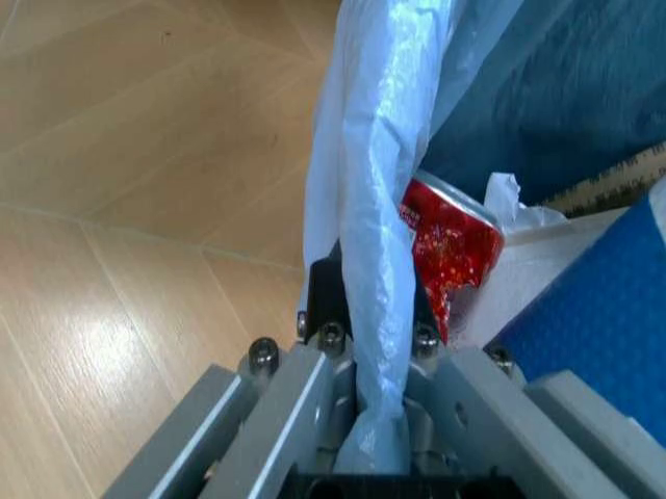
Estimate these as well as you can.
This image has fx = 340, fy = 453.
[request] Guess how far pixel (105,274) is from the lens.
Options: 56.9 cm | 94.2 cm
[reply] 56.9 cm
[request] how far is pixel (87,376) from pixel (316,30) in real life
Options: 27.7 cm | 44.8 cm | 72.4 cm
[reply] 72.4 cm
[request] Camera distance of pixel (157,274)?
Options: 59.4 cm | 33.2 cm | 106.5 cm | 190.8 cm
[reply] 59.4 cm
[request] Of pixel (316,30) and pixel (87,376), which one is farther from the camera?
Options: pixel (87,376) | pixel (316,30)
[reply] pixel (316,30)
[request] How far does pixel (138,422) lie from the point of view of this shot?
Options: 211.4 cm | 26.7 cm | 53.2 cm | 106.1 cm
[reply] 53.2 cm
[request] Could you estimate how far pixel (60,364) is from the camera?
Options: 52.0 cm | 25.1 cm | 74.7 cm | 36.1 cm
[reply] 52.0 cm
